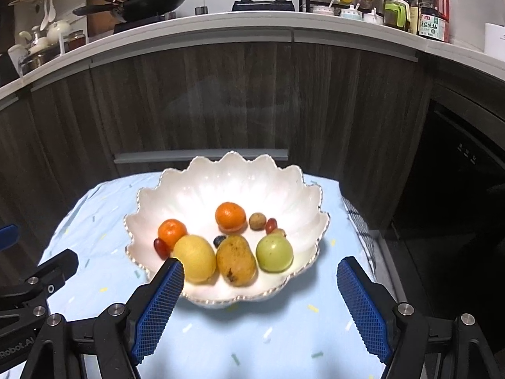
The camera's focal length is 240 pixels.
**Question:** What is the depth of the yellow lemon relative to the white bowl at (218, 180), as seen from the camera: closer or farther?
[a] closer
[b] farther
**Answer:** a

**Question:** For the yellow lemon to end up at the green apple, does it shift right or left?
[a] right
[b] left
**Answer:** a

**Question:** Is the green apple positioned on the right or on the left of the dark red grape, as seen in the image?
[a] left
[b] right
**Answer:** b

